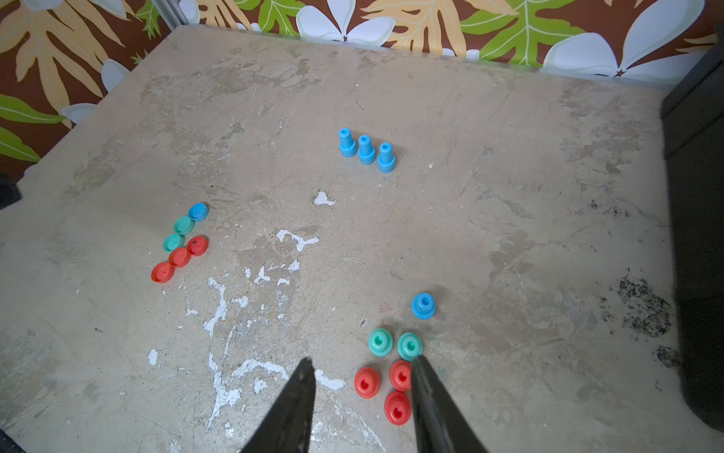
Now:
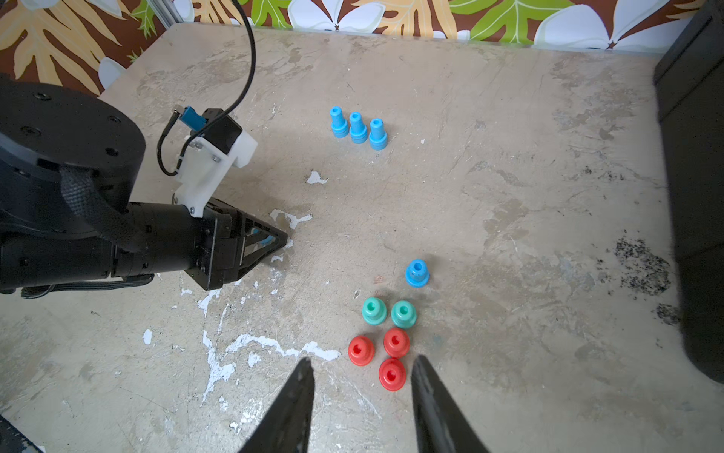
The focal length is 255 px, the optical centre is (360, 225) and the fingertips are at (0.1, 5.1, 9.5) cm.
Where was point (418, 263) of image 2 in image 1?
[426, 297]
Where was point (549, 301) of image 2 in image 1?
[552, 338]
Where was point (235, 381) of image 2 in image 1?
[241, 407]
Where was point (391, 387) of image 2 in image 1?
[396, 422]
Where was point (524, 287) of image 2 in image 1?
[528, 322]
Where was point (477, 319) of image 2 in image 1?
[482, 353]
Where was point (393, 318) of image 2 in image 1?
[399, 350]
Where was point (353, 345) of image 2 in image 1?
[360, 379]
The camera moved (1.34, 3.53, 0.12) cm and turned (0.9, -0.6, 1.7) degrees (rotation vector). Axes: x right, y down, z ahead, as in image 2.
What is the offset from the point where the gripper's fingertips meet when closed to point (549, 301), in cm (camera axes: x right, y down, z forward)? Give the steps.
Match in image 1: (552, 338)
Lens distortion: small, but non-square pixels can throw off triangulation
Estimated depth ≈ 26.1 cm
Right of the camera ≈ 19.4 cm
Down from the camera ≈ 7.2 cm
Offset = (right, down, depth) - fingertips = (19.4, 7.2, 26.1) - (0.1, 5.1, 9.5) = (19.3, 2.1, 16.6) cm
Between the fingers? no
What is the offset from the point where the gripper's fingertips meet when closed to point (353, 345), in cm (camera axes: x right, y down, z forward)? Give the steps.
Match in image 1: (360, 379)
Lens distortion: small
With the camera's turn undone = (360, 379) rotated by (-0.9, 0.6, -1.7) degrees = (367, 384)
Disparity in y = 384 - 345 = 39 px
Pixels from centre = 384 - 225 = 159 px
Depth = (focal length · move down - pixels from centre · move ahead) / disparity = (255 · 3.53 - 159 · 0.12) / 39 = (900.15 - 19.08) / 39 = 881.07 / 39 = 22.6 cm
Right of the camera ≈ -0.6 cm
Down from the camera ≈ 9.9 cm
Offset = (right, down, depth) - fingertips = (-0.6, 9.9, 22.6) - (0.1, 5.1, 9.5) = (-0.7, 4.8, 13.1) cm
Between the fingers? no
